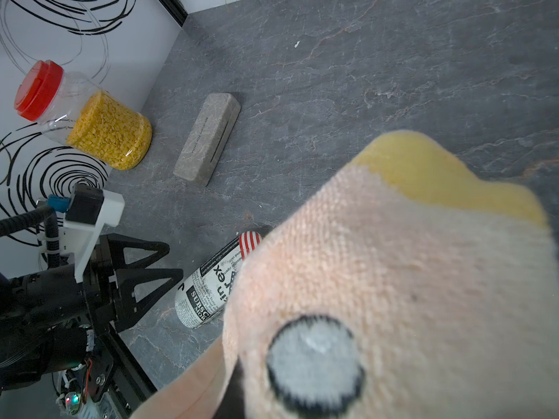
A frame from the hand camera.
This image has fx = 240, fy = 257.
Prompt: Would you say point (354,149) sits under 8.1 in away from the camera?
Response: No

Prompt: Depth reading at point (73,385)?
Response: 16.3 in

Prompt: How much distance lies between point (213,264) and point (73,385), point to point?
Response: 14.7 in

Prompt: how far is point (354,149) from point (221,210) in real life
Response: 8.7 in

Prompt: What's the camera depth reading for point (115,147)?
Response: 19.6 in

